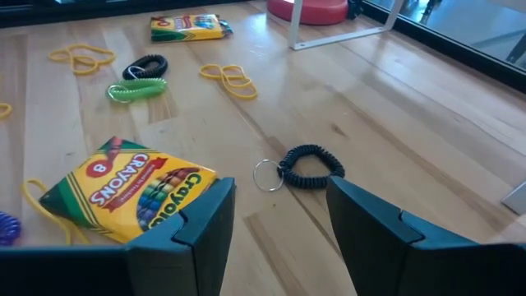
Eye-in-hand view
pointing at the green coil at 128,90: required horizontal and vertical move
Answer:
14.7 cm left / 1.4 cm up
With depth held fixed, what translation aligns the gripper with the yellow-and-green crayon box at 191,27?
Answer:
11.3 cm left / 8.2 cm up
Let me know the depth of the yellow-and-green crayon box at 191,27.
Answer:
approx. 38.3 cm
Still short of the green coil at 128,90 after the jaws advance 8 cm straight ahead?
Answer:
yes
